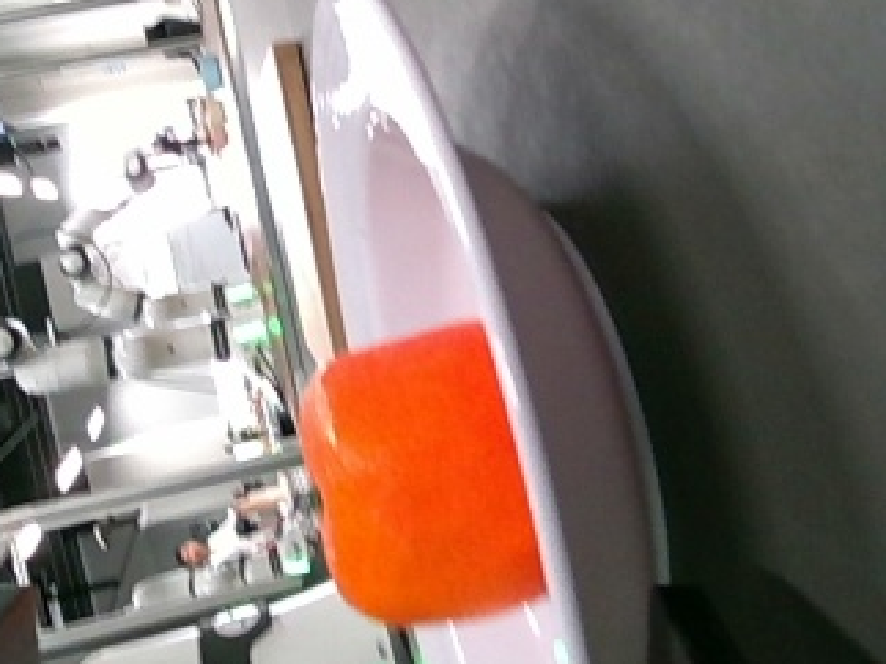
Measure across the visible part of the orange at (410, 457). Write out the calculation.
Actual span ~ 5.9 cm
Opposite edges: (384, 344), (450, 622)
Apparent span = sqrt((450 - 384)**2 + (622 - 344)**2) = 286 px
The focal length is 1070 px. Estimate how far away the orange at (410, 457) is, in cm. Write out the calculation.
Distance = focal length * actual span / apparent span = 1070 * 5.9 / 286 = 22.1 cm
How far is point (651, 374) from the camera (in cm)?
18.8
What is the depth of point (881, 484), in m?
0.122
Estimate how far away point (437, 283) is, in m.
0.289
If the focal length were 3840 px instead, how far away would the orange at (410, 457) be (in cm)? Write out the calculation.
Distance = focal length * actual span / apparent span = 3840 * 5.9 / 286 = 79.2 cm
